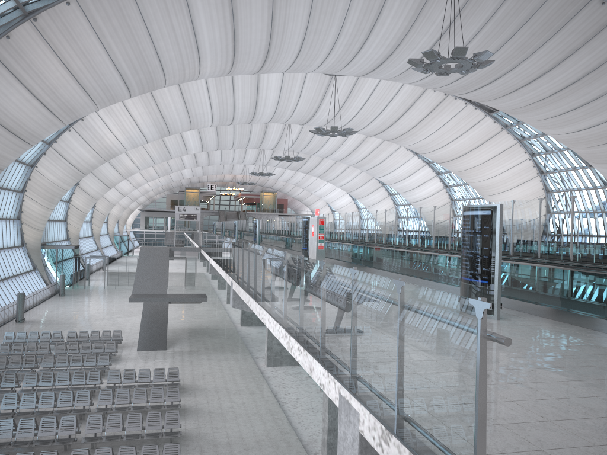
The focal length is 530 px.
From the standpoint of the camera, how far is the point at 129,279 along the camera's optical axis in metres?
51.0

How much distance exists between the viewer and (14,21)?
22.5 m

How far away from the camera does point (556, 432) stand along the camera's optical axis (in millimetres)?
3730

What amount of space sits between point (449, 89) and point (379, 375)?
3650 cm

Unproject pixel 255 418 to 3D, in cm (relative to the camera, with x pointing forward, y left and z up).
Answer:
(1748, 161, -636)

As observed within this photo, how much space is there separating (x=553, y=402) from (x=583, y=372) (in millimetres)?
1272

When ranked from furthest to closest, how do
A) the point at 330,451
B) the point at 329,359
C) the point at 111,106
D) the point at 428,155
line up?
1. the point at 428,155
2. the point at 111,106
3. the point at 330,451
4. the point at 329,359

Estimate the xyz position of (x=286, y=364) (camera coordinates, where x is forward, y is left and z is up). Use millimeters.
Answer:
(24577, 790, -6388)

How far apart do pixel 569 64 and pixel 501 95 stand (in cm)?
509

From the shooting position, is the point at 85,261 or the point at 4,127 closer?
the point at 4,127

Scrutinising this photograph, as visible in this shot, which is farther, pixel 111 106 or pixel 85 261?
pixel 85 261

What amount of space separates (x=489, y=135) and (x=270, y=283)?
1820 inches

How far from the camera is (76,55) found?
25285 millimetres

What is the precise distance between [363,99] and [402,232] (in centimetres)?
3102

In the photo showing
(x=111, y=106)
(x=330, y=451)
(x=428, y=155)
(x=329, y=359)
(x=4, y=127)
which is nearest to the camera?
(x=329, y=359)

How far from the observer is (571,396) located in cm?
457

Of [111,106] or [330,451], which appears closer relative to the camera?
[330,451]

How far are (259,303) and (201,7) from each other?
20.6 m

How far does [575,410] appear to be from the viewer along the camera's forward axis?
4.20 m

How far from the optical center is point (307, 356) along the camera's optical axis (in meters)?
6.00

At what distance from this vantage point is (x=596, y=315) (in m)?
7.94

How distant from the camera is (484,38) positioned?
99.2ft

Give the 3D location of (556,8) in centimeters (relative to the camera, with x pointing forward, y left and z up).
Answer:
(2821, -1357, 1175)
